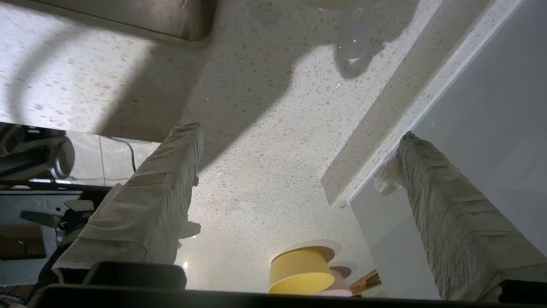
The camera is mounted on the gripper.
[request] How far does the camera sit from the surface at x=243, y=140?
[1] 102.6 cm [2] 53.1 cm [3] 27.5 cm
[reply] [3] 27.5 cm
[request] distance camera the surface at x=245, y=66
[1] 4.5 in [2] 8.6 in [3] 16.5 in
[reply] [2] 8.6 in
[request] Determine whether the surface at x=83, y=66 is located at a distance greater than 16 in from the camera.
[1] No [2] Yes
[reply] [1] No
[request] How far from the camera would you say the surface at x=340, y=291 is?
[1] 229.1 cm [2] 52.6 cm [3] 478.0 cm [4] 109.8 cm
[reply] [2] 52.6 cm
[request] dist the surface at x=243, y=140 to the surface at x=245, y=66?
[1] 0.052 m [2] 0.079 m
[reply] [2] 0.079 m
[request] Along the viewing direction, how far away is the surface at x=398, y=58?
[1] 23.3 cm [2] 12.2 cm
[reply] [1] 23.3 cm
